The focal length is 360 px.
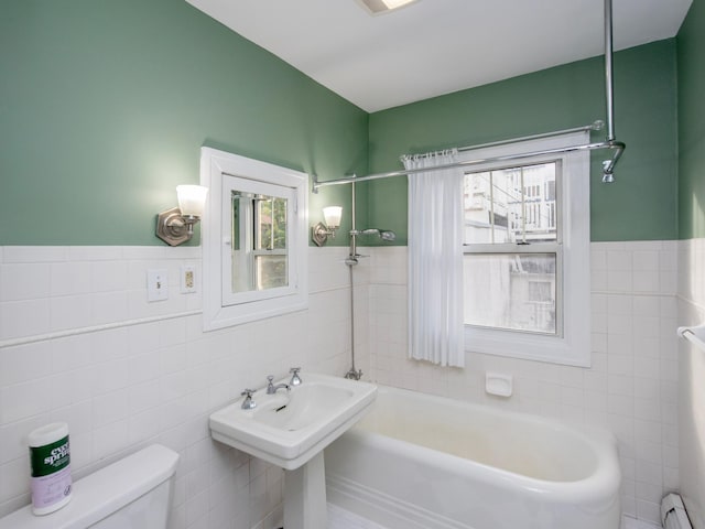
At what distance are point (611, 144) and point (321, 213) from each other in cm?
157

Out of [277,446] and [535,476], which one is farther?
[535,476]

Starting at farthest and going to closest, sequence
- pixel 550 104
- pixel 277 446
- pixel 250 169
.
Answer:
pixel 550 104, pixel 250 169, pixel 277 446

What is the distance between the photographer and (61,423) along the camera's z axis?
3.58 feet

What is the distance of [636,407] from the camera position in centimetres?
199

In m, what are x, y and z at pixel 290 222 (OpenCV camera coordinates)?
(-0.37, -0.25, 2.13)

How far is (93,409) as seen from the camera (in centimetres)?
125

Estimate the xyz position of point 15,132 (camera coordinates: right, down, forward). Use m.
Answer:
(-1.02, -0.40, 1.08)

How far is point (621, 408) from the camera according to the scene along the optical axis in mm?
2020

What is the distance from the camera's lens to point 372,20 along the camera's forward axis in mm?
1728

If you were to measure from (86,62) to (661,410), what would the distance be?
10.0ft

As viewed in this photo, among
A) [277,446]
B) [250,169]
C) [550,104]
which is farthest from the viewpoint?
[550,104]

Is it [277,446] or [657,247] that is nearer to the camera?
[277,446]

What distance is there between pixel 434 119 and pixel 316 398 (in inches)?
80.0

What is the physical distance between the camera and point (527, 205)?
232 cm

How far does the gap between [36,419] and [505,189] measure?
8.46 ft

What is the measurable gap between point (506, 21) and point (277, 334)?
6.48 feet

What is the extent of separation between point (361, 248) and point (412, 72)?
125cm

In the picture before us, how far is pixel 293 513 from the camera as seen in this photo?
5.52 ft

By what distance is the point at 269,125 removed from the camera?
1.98 meters

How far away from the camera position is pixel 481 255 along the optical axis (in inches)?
97.7

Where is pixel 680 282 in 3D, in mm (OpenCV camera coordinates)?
(1678, 93, 1838)

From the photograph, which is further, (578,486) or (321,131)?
(321,131)
